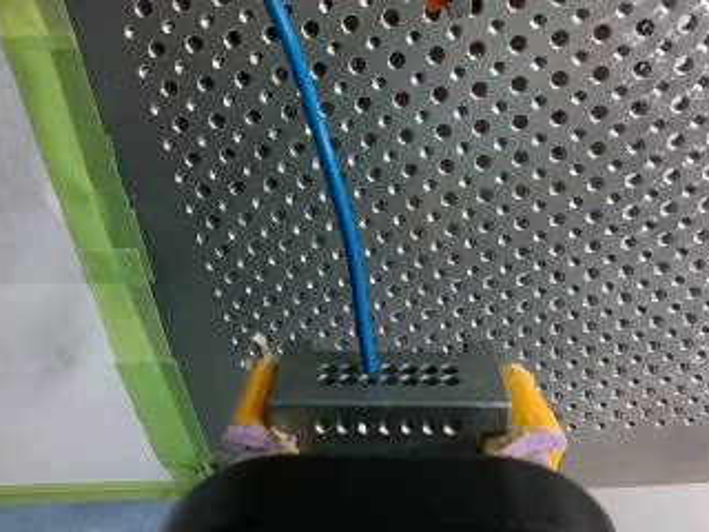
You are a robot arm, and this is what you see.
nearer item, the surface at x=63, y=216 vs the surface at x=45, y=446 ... surface at x=63, y=216
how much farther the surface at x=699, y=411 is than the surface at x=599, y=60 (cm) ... 11.7
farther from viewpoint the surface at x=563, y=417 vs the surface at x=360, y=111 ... surface at x=563, y=417
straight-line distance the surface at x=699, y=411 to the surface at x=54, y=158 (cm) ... 43.9
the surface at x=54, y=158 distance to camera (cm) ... 38.7
